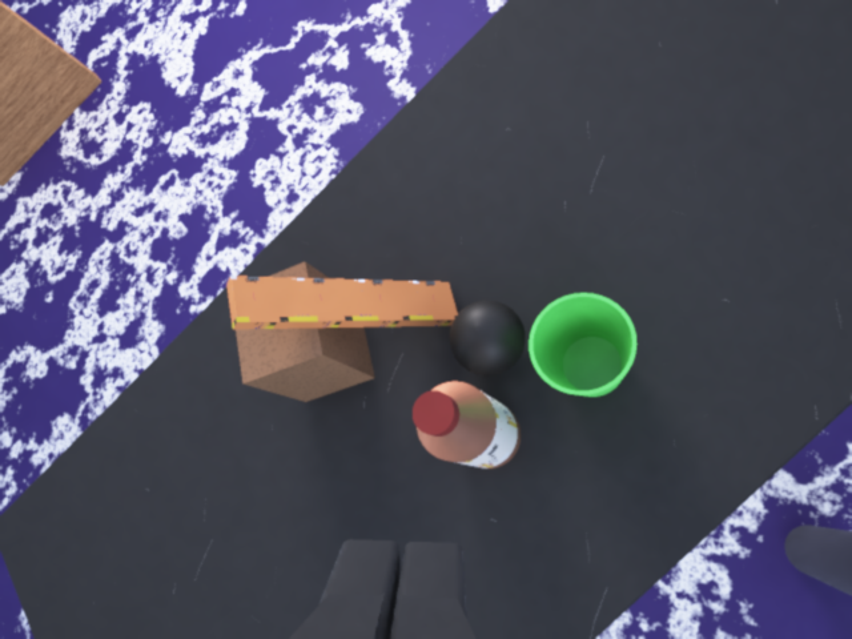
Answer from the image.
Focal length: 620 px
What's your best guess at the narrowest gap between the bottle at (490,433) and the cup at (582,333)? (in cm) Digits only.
4
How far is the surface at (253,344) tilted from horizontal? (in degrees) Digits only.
0
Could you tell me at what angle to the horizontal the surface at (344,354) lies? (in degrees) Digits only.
90
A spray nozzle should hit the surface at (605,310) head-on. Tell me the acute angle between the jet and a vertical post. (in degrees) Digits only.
81
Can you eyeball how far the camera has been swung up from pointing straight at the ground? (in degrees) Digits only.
26
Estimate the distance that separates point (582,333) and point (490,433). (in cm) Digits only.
14
